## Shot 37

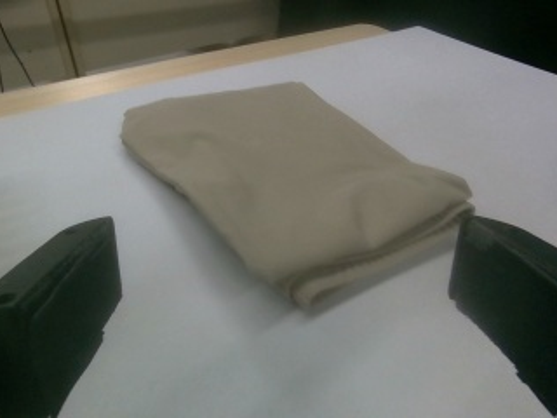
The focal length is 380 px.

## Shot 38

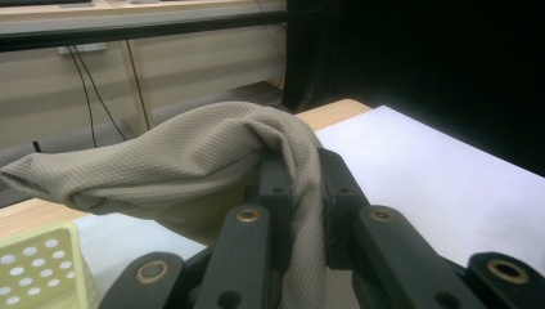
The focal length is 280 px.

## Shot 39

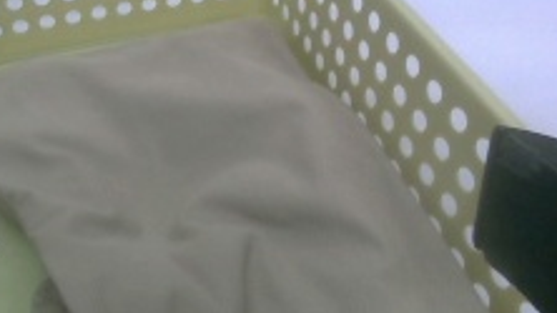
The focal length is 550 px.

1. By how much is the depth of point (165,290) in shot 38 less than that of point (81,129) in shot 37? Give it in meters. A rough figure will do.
0.26 metres
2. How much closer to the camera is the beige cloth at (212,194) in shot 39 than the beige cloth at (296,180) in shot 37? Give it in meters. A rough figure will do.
0.04 metres
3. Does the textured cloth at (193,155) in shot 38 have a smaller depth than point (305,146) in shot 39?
yes
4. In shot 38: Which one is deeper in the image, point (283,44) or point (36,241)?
point (283,44)
